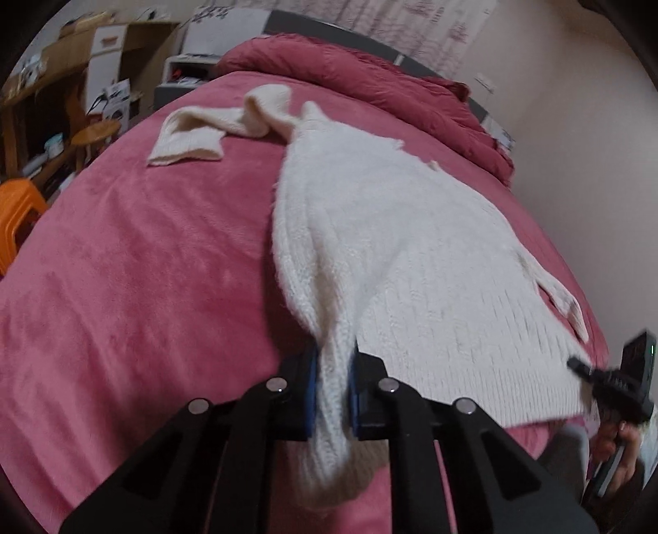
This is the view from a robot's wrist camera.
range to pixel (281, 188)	208 mm
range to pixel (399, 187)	299 mm
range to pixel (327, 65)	762 mm
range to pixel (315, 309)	128 mm
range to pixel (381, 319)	163 mm
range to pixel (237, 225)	192 mm
